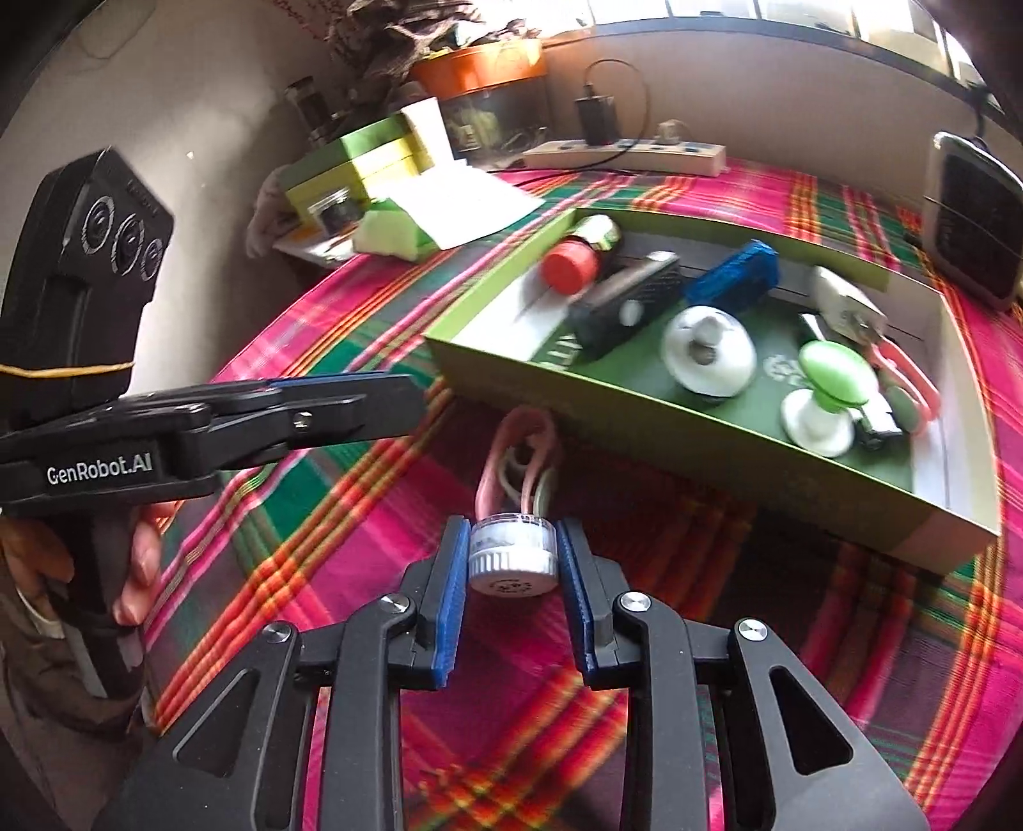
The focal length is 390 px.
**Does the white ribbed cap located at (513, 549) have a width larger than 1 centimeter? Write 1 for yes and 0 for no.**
1

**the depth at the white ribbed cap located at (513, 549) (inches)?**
Roughly 4.0 inches.

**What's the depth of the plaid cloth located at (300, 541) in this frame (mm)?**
It's about 159 millimeters away.

